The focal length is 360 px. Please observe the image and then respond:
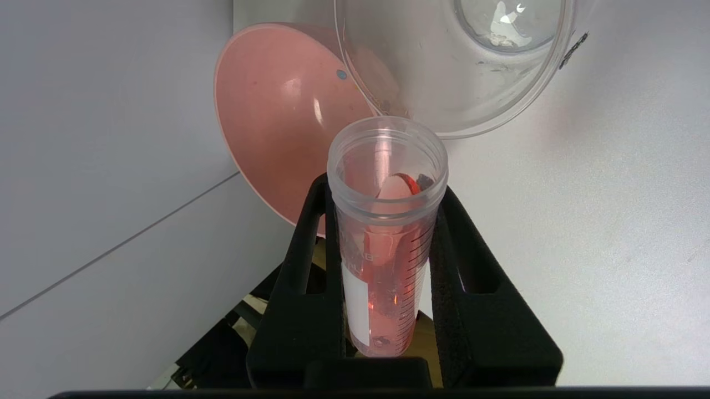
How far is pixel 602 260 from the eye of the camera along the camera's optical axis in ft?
0.777

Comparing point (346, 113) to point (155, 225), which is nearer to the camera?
point (346, 113)

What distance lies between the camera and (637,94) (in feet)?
0.595

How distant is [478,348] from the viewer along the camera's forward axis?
0.066 meters

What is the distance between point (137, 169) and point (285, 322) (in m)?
0.311

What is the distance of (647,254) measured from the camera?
21.8 centimetres

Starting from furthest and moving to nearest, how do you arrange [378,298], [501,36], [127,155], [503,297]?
[127,155] > [501,36] > [378,298] > [503,297]

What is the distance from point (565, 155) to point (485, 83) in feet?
0.216

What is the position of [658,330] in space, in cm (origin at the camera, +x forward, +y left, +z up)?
(23.9, -20.7, -9.0)

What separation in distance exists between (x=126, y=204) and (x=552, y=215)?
1.178 feet

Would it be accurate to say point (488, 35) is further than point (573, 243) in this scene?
No

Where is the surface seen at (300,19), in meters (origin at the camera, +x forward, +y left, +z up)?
(0.275, 0.039, 0.137)

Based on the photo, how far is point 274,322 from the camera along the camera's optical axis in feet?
0.236

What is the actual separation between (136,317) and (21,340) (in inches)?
5.16

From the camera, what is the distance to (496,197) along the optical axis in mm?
260

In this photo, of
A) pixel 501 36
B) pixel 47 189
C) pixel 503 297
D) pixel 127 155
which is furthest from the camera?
pixel 127 155

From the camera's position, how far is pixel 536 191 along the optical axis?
239mm

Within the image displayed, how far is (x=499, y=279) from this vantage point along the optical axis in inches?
3.14

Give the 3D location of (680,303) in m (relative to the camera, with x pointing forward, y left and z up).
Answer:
(0.222, -0.205, -0.067)

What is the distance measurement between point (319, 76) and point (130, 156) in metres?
0.179

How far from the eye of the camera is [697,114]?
17.2 centimetres

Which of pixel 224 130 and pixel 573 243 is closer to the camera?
pixel 573 243

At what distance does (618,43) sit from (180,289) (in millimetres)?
530
